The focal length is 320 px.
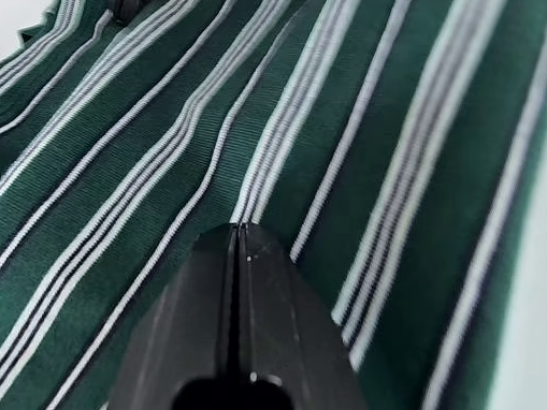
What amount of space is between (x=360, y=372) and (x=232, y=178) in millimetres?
64

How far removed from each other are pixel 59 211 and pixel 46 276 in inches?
0.81

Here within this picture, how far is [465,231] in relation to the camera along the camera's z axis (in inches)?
3.56

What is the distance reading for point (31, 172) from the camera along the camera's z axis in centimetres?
10.5

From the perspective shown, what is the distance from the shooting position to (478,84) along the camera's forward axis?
0.332 ft

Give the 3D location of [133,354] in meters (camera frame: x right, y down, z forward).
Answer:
(-0.024, 0.026, 0.054)

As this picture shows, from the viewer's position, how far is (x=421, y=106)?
0.100m

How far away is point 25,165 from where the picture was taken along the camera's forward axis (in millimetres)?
106

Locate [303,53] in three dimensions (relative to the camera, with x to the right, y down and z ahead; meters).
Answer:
(0.010, -0.052, 0.115)

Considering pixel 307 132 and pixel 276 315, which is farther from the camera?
pixel 307 132

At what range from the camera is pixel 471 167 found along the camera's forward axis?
95 mm

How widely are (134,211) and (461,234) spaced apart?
0.309 ft

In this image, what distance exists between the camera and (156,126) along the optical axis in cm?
11.4

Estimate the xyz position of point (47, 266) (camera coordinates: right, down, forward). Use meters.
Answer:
(-0.067, 0.018, 0.092)

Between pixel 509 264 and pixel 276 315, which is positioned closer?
pixel 276 315

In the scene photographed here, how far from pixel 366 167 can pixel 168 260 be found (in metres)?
0.064

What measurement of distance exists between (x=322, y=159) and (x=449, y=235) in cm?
4.0

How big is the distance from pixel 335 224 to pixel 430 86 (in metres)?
0.051

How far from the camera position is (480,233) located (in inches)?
3.57

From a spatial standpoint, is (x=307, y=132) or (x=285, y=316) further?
(x=307, y=132)

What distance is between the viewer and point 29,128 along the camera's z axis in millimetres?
118
